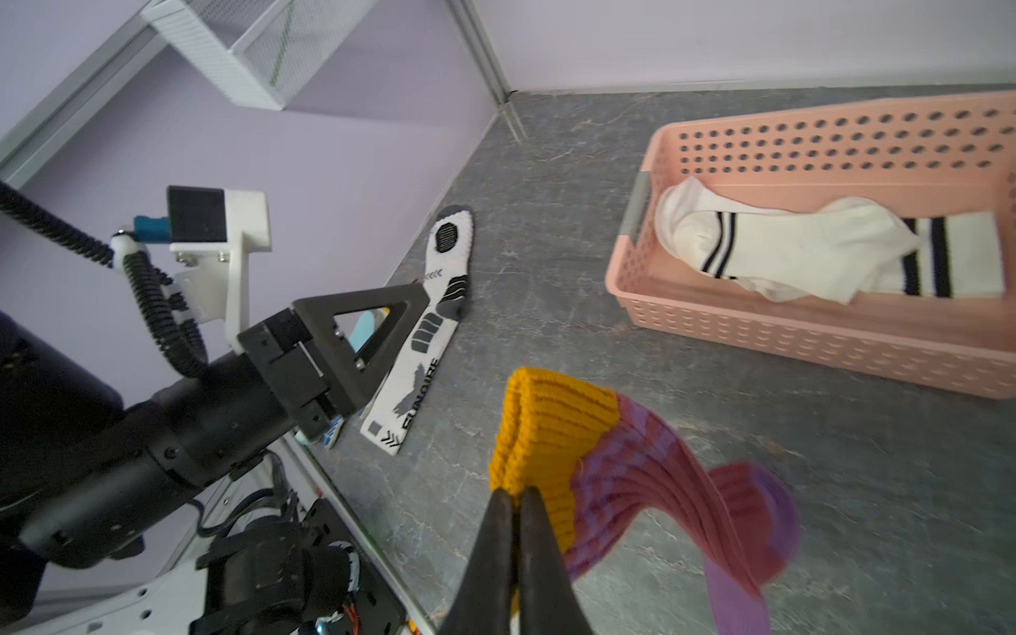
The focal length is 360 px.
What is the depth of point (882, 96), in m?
0.40
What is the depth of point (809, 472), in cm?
28.4
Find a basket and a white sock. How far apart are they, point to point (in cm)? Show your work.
Basket: at (926, 155), depth ≈ 30.1 cm
White sock: at (450, 241), depth ≈ 58.1 cm
Offset in the image plane ≈ 45.1 cm
Depth offset = 58.1 - 30.1 = 28.0 cm
Total distance = √(offset in the image plane² + depth offset²) = √(45.1² + 28.0²) = 53.1 cm
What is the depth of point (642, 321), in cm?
37.1
